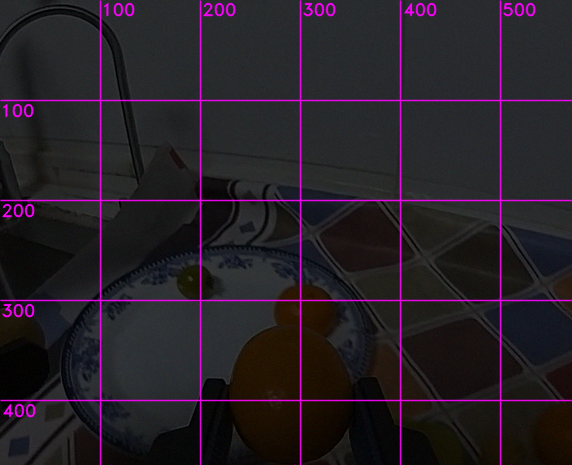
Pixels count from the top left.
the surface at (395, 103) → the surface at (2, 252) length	47.6cm.
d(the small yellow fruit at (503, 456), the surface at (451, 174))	25.6cm.
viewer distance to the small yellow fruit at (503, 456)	21.6cm.
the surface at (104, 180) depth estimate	57.5cm.
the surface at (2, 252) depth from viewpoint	51.0cm.
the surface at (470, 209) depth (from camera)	39.9cm.
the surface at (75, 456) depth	24.7cm.
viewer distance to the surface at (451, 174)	40.3cm.
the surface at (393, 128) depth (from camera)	40.7cm.
